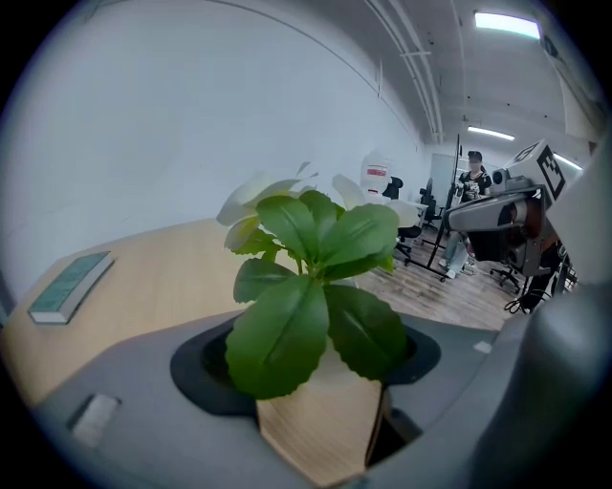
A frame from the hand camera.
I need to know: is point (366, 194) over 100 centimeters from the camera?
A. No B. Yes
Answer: B.
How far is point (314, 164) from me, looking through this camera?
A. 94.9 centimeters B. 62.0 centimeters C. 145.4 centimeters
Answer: A.
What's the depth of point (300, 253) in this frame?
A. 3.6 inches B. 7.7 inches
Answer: A.
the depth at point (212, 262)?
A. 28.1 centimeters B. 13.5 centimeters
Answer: A.
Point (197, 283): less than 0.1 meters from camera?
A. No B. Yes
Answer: A.
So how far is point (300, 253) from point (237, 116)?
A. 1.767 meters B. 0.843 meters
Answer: B.
